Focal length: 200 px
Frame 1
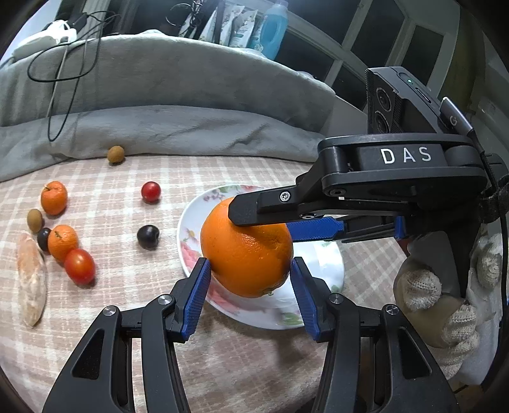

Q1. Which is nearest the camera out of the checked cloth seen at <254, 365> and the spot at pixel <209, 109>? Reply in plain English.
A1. The nearer to the camera, of the checked cloth seen at <254, 365> and the spot at pixel <209, 109>, is the checked cloth seen at <254, 365>.

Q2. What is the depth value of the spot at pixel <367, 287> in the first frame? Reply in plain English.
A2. The spot at pixel <367, 287> in the first frame lies at roughly 22.8 cm from the camera.

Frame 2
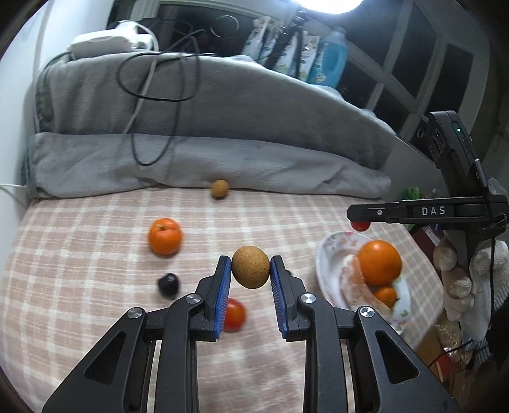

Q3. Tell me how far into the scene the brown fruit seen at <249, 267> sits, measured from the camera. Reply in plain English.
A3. The brown fruit seen at <249, 267> sits 11.1 cm from the camera.

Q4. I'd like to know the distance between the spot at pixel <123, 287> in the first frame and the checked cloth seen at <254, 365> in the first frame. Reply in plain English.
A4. In the real scene, the spot at pixel <123, 287> in the first frame and the checked cloth seen at <254, 365> in the first frame are separated by 13.1 cm, point to point.

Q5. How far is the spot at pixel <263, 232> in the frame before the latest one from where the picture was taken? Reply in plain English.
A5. The range from the camera to the spot at pixel <263, 232> in the frame before the latest one is 11.3 cm.

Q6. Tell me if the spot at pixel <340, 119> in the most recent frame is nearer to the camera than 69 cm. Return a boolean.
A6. true

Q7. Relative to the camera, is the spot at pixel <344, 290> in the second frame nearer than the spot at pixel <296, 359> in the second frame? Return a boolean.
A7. false

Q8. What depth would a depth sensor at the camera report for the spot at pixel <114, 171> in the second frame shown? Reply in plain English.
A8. From the lens, the spot at pixel <114, 171> in the second frame shown is about 23.1 cm away.

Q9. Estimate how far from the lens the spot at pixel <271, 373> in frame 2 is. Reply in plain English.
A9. Measured from the camera, the spot at pixel <271, 373> in frame 2 is 13.7 cm away.

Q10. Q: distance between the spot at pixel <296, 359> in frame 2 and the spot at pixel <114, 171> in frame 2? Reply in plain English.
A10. The vector from the spot at pixel <296, 359> in frame 2 to the spot at pixel <114, 171> in frame 2 has a length of 33.1 cm.

